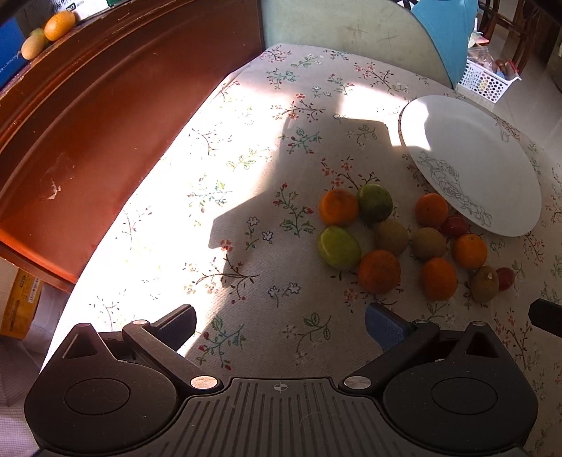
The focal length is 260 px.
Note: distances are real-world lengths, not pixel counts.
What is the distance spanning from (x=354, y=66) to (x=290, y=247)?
11.37 inches

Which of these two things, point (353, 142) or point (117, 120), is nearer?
point (117, 120)

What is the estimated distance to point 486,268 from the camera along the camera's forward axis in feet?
0.543

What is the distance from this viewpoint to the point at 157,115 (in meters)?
0.232

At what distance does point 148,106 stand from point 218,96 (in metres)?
0.103

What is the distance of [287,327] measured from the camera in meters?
0.180

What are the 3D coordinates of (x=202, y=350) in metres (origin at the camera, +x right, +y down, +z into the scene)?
(-0.058, 0.078, 0.173)

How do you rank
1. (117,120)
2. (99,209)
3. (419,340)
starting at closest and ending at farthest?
(419,340) < (117,120) < (99,209)

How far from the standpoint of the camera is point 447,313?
17.4 centimetres

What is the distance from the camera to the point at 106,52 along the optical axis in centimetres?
13.4

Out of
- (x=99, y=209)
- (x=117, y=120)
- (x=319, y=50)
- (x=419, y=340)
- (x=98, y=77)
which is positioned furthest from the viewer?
(x=319, y=50)

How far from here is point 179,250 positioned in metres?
0.209

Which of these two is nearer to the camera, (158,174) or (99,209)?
(99,209)

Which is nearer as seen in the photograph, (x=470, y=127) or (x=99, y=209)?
(x=99, y=209)

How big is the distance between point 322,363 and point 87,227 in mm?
239

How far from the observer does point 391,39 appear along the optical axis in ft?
0.881

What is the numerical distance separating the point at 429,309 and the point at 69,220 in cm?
31.4

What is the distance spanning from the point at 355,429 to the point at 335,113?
0.963 ft

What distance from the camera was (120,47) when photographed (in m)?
0.143

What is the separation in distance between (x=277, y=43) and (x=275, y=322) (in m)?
0.424

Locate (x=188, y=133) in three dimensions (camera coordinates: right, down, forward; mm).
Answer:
(-106, -124, 265)

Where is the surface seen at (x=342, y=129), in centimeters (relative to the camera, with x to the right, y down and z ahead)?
(6.5, -12.1, 25.7)

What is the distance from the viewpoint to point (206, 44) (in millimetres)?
238
